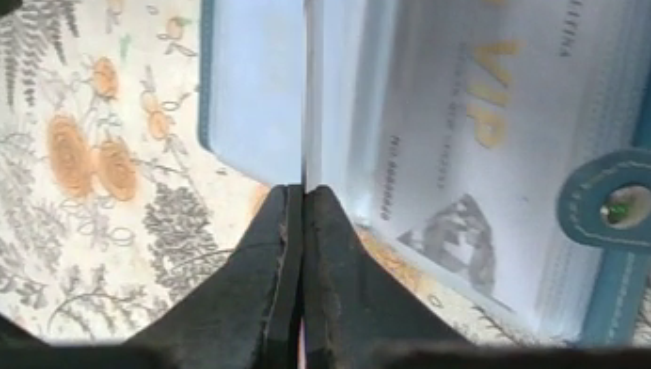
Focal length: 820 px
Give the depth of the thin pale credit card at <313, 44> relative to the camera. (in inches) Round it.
9 in
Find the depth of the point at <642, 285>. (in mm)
189 mm
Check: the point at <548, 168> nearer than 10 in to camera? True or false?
true
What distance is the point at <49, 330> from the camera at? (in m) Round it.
0.44 m
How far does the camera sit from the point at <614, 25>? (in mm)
164 mm
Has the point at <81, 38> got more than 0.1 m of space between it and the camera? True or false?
true
